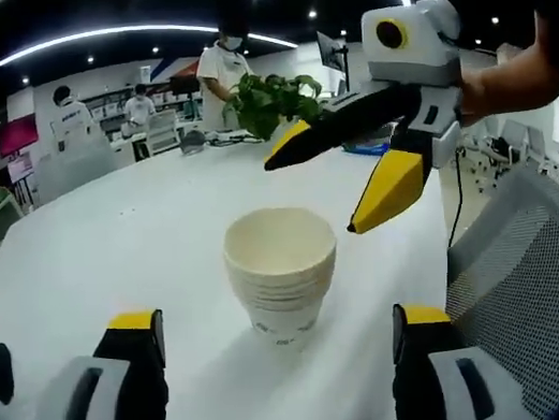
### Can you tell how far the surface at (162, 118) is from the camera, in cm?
262.7 centimeters

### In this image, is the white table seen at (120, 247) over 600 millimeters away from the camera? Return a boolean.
false

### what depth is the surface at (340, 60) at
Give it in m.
1.924 meters

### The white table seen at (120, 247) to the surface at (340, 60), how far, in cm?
244.8 centimeters

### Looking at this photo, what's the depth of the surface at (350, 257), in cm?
28.8 centimeters

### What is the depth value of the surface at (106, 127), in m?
3.590 meters

